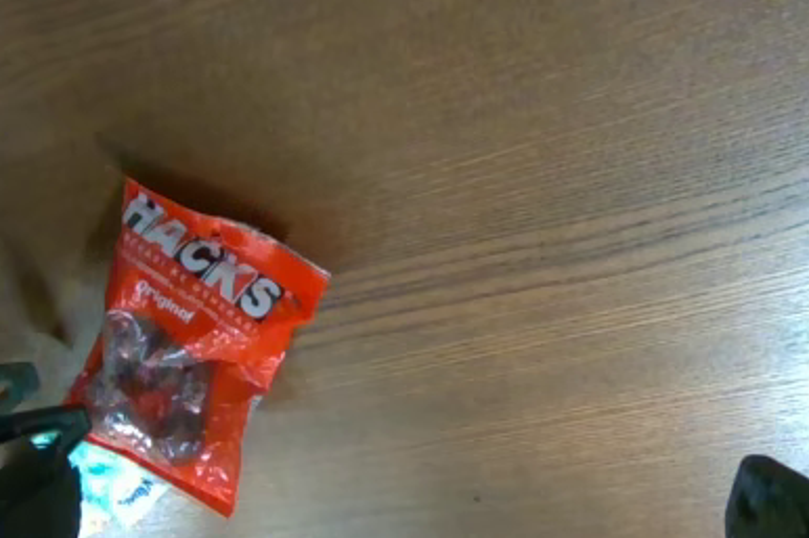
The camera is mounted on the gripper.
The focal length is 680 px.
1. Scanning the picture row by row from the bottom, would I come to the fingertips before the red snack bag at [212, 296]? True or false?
True
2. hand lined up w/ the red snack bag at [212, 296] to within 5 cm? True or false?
False
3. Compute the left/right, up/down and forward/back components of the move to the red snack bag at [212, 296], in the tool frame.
9.0 cm to the left, then 8.7 cm down, then 20.8 cm forward
